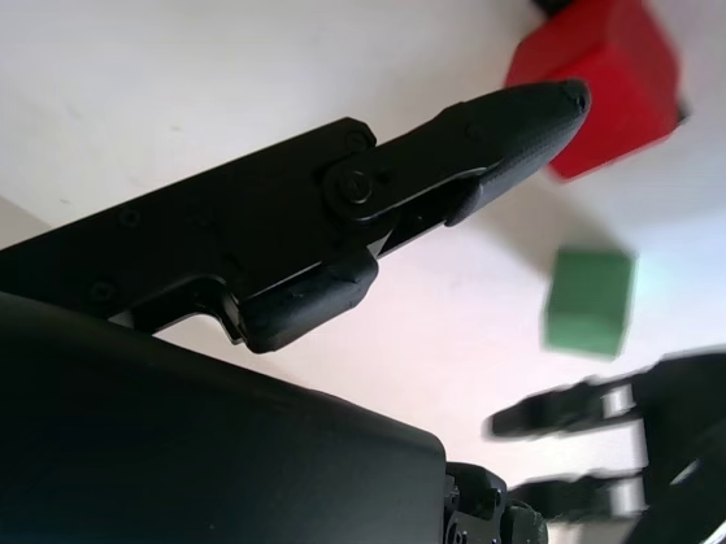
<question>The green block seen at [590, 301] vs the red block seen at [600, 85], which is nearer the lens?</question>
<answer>red block</answer>
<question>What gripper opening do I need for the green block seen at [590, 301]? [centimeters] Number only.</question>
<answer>4.6</answer>
